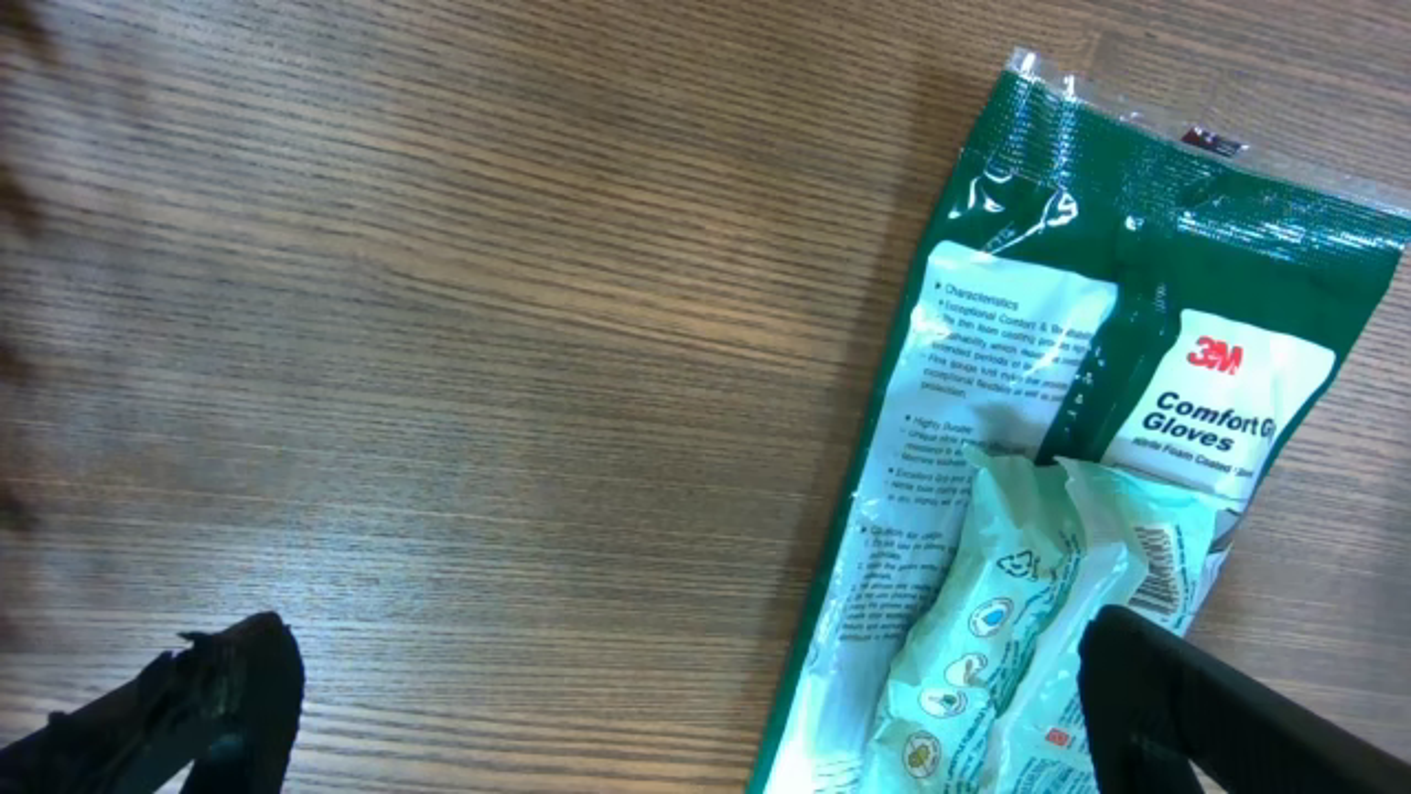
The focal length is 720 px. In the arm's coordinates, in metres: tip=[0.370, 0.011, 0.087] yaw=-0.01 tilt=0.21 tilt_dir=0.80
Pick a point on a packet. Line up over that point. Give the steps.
Packet: pixel (1143, 290)
Spot straight below the gripper: (651, 414)
Gap right in the image ≈ 0.129 m
Gap up in the image ≈ 0.033 m
Image right, in the arm's axes = (cos(yaw), sin(yaw)) = (cos(-0.01), sin(-0.01)) = (1.000, -0.010)
Image up, in the arm's axes = (-sin(yaw), cos(yaw)) = (0.010, 1.000)
Move = gap right × image right + gap up × image up = 0.129 × (1.000, -0.010) + 0.033 × (0.010, 1.000) = (0.129, 0.032) m
Target = tip + move = (0.370, 0.011) + (0.129, 0.032) = (0.499, 0.043) m
Distance to move = √(0.129² + 0.032²) = 0.133 m
Lined up before moving (within 0.02 m)? 0.133 ≥ 0.02, so no
